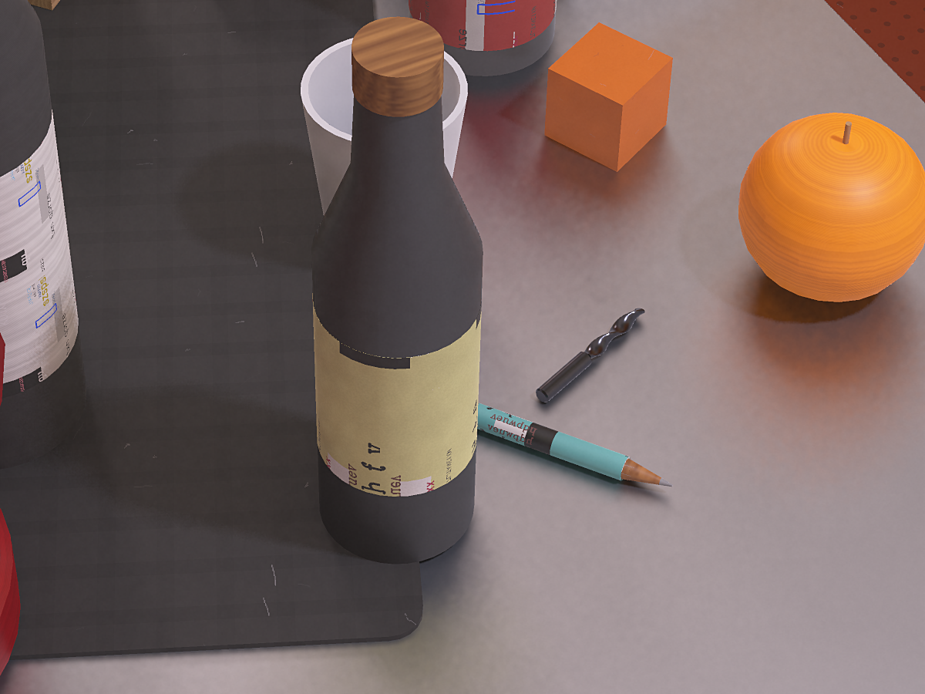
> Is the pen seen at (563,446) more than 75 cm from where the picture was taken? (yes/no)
yes
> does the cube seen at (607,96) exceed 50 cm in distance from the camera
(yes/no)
yes
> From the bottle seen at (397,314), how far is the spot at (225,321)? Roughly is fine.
Around 20 cm, point to point.
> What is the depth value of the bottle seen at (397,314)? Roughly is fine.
92 cm from the camera.
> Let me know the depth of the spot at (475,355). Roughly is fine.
Around 96 cm.
